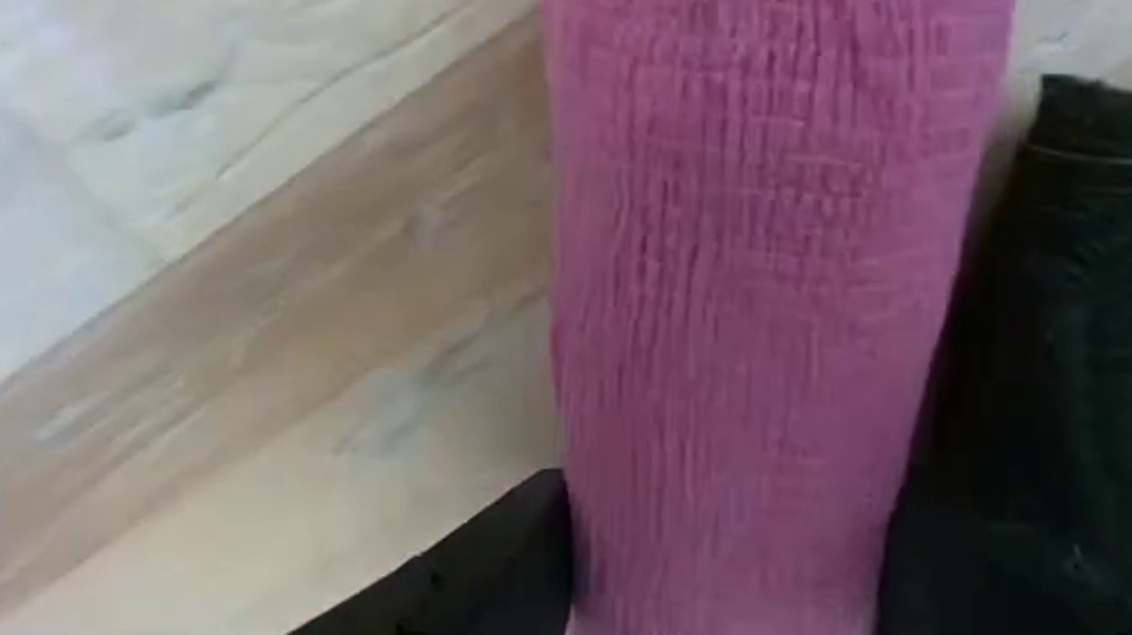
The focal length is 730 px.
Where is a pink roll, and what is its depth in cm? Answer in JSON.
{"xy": [773, 75], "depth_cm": 6.4}
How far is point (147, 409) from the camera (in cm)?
10.4
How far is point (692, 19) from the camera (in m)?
0.063
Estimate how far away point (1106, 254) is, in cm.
7.7
